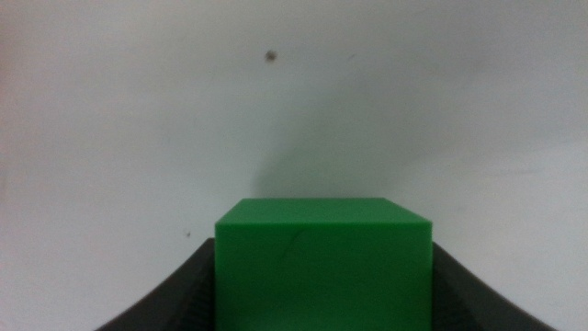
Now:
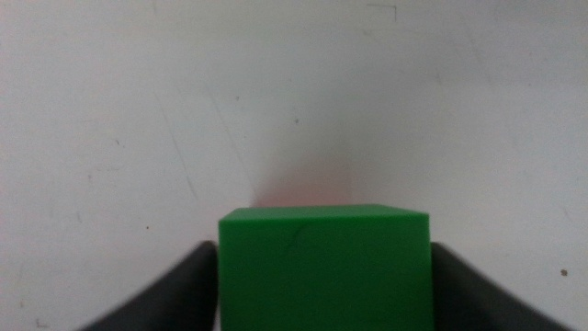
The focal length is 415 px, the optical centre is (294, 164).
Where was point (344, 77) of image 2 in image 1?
out of view
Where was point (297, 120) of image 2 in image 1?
out of view
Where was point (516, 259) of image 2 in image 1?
[222, 56]
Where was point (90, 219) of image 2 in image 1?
out of view
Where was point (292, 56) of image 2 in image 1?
out of view
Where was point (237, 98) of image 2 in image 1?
out of view
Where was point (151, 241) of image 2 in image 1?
out of view
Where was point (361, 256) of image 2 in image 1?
moved
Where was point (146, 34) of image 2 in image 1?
out of view
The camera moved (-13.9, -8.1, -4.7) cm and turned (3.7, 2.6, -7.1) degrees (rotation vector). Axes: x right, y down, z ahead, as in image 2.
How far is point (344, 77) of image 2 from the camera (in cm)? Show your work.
Same point in image 1: out of view, so can't triangulate
Depth ≈ 20.0 cm
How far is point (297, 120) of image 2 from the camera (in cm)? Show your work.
Same point in image 1: out of view, so can't triangulate
Depth ≈ 19.9 cm
